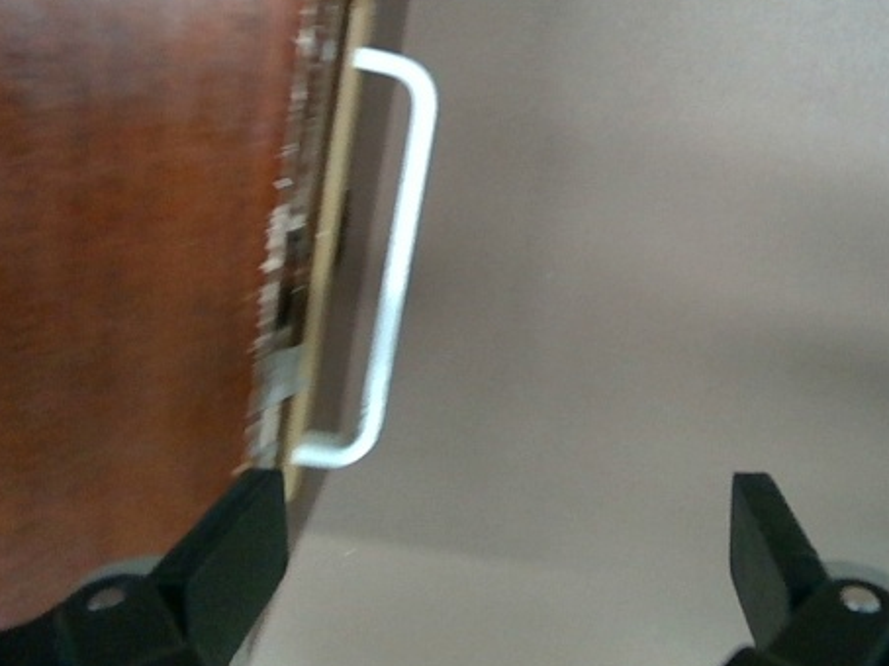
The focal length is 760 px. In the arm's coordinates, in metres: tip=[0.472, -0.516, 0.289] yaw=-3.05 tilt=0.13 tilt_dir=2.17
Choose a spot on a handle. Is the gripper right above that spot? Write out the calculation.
Handle: at (418, 151)
Going straight down, the gripper lands at: (507, 237)
Gap right in the picture ≈ -0.032 m
Gap up in the picture ≈ 0.066 m
Picture right, in the arm's axes = (cos(yaw), sin(yaw)) = (cos(-3.05), sin(-3.05)) = (-0.996, -0.091)
Picture up, in the arm's axes = (-sin(yaw), cos(yaw)) = (0.091, -0.996)
Move = gap right · picture right + gap up · picture up = -0.032 · (-0.996, -0.091) + 0.066 · (0.091, -0.996) = (0.038, -0.063) m
Target = tip + move = (0.472, -0.516) + (0.038, -0.063) = (0.510, -0.579) m
Distance to move = √(0.038² + (-0.063)²) = 0.074 m
Lined up (within 0.02 m)? 0.074 ≥ 0.02, so no
